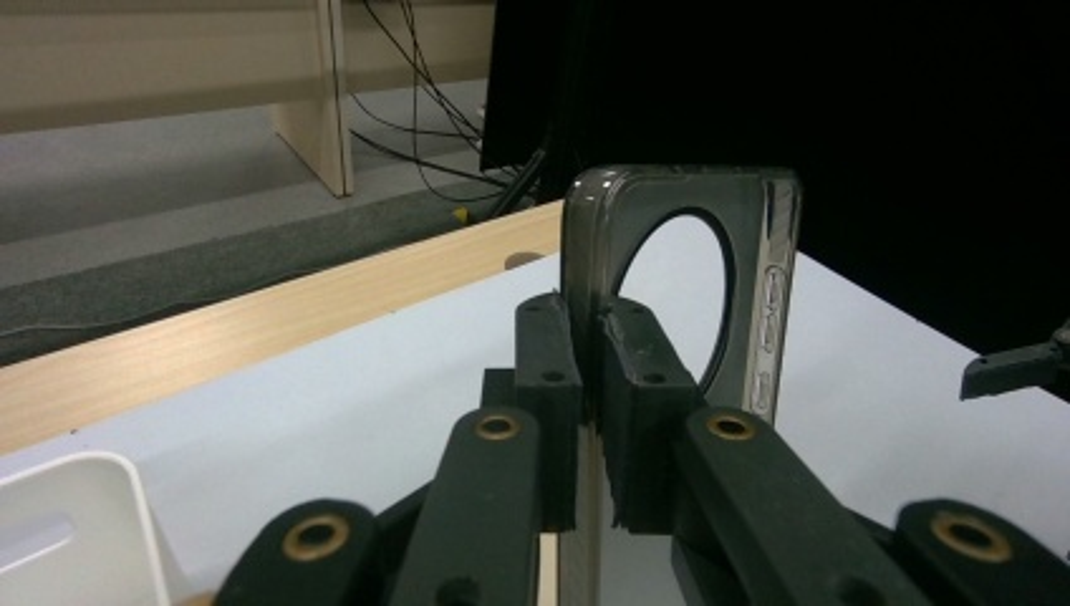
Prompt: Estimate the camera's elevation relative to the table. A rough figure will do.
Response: The camera is at 289 mm.

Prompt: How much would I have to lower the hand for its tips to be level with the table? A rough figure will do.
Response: The tips are 211 mm up.

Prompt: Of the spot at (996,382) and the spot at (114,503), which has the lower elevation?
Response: The spot at (114,503) is lower.

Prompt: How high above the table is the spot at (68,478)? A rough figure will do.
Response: Its height is 93 mm.

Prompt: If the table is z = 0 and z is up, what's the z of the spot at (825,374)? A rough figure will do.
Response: It's 0 mm up.

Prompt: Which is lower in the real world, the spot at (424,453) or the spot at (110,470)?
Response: It's the spot at (424,453).

